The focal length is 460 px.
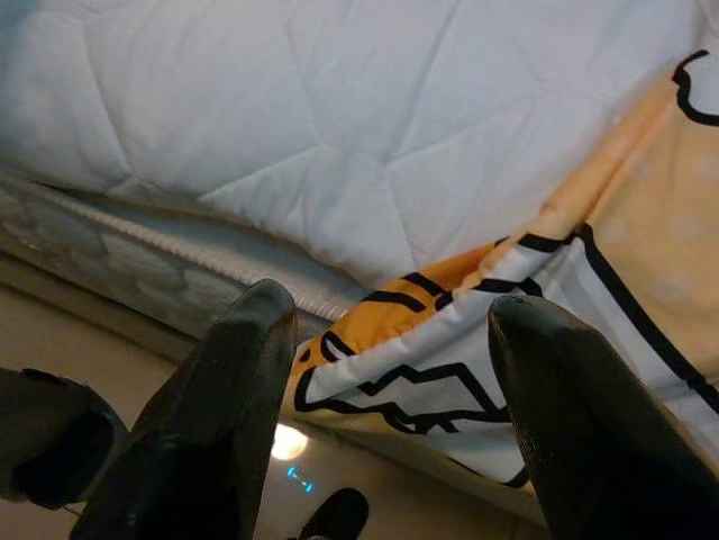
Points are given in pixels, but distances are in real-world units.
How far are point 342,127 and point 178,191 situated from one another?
0.104 meters

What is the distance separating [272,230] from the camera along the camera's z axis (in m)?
0.261

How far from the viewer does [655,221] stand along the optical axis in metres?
0.187

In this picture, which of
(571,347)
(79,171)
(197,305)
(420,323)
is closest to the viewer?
(571,347)

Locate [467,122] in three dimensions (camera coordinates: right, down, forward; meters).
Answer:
(0.055, -0.074, 0.230)

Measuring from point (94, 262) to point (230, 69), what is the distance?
246 millimetres

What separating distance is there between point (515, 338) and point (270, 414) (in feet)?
0.159

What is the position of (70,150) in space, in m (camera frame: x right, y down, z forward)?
(-0.172, -0.071, 0.272)

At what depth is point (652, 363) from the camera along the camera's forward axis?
0.630ft

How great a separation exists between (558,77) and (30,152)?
309 millimetres

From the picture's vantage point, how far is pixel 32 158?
285mm

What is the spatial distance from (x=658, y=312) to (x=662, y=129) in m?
0.080

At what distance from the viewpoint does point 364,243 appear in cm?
24.2

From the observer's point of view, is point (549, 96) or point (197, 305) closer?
point (549, 96)

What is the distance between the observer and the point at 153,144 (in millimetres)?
256

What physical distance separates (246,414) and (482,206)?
183mm

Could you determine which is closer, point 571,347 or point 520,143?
point 571,347

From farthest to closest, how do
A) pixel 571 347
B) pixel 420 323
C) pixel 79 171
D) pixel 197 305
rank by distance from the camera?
pixel 197 305, pixel 79 171, pixel 420 323, pixel 571 347

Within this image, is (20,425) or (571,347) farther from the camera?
(20,425)

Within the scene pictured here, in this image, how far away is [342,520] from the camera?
663 millimetres

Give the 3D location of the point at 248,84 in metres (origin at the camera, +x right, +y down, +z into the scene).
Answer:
(-0.059, -0.100, 0.246)

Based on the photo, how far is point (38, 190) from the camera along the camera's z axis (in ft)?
1.037

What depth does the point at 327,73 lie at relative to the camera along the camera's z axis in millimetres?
243
